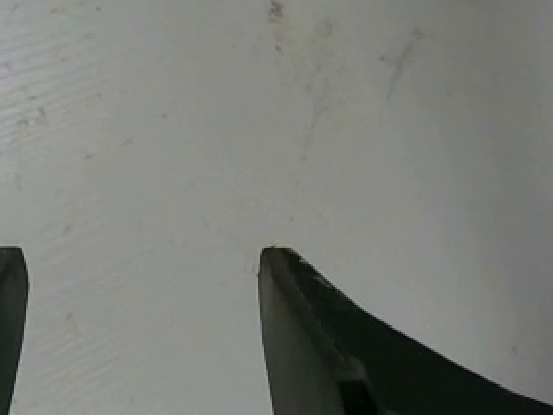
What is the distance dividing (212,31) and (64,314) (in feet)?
0.441

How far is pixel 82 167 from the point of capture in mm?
268

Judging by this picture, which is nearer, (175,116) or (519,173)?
(175,116)

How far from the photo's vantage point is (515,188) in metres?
0.450

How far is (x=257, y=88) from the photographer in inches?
13.10

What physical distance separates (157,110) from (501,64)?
24.7 cm

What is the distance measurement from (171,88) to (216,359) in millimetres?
103

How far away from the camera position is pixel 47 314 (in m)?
0.249

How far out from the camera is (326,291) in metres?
0.119

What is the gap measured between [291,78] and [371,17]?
7.2cm

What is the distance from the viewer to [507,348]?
413 mm

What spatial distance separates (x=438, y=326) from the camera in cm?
38.1

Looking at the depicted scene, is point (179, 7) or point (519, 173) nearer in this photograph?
point (179, 7)

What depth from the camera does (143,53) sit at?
0.971 ft

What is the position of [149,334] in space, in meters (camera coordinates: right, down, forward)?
(-0.044, 0.044, 0.274)

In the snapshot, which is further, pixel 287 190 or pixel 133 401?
pixel 287 190

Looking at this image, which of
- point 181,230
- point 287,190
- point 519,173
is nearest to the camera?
point 181,230

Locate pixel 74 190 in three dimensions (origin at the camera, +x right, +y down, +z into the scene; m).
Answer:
(-0.069, -0.006, 0.264)

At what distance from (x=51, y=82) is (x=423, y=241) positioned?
0.198 metres

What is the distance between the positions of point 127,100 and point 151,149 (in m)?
0.020

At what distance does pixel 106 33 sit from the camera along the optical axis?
0.940 ft

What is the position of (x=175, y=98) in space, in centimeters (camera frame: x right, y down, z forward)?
(-3.9, -4.2, 30.2)

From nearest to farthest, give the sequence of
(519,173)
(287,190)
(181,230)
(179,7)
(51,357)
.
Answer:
(51,357) < (181,230) < (179,7) < (287,190) < (519,173)
